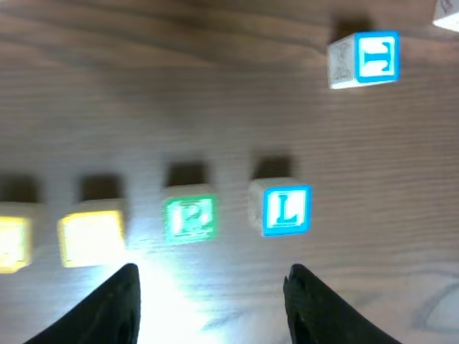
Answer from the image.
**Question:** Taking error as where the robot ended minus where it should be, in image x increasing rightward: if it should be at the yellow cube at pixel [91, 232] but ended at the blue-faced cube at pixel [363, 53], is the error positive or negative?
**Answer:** positive

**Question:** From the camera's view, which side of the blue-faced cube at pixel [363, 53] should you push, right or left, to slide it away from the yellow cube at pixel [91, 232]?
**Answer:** left

